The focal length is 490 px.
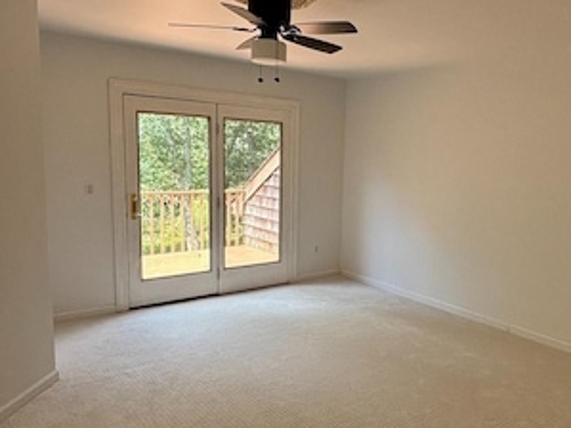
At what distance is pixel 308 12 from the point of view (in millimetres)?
3073

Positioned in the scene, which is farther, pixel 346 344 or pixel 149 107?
pixel 149 107

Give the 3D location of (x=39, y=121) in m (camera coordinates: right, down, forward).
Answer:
(-1.39, -0.53, 3.08)

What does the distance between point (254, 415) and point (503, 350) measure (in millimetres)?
2029

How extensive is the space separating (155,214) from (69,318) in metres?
1.14

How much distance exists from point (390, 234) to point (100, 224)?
282 centimetres

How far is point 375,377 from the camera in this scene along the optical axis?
321cm

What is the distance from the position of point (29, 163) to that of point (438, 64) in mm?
3323

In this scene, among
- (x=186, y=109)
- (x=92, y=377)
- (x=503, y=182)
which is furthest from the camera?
(x=186, y=109)

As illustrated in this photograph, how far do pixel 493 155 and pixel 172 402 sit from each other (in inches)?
123

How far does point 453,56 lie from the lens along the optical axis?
399cm

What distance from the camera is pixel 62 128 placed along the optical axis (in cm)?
427

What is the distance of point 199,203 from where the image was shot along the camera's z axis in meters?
4.99

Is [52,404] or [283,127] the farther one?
[283,127]

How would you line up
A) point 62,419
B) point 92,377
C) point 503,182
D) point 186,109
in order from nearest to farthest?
point 62,419
point 92,377
point 503,182
point 186,109

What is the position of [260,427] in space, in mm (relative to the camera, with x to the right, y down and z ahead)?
(-111, 1145, 2667)

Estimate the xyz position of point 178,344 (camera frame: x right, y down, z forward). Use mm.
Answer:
(-769, 991, 3845)

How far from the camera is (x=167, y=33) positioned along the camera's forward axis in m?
3.87

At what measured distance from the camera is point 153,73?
454 cm

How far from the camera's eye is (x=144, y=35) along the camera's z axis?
3.98m

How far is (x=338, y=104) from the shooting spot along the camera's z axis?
222 inches

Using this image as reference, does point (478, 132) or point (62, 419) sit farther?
point (478, 132)

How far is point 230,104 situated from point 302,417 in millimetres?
3185
